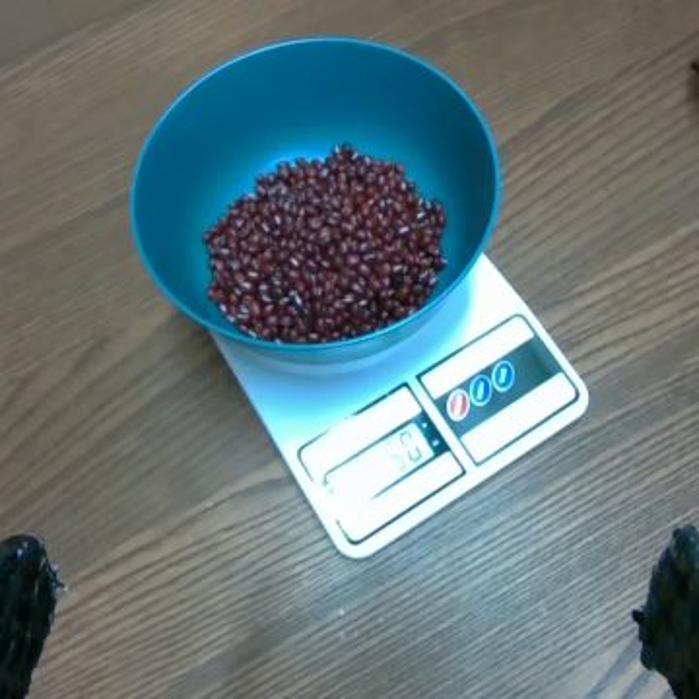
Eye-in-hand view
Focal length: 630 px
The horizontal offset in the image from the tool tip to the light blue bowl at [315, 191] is 2.4 centimetres left.
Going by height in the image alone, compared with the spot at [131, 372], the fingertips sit lower.
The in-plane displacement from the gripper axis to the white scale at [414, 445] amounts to 2.8 centimetres right and 11.2 centimetres down.
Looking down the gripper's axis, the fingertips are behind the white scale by 19.7 centimetres.
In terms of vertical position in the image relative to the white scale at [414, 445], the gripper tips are further down.
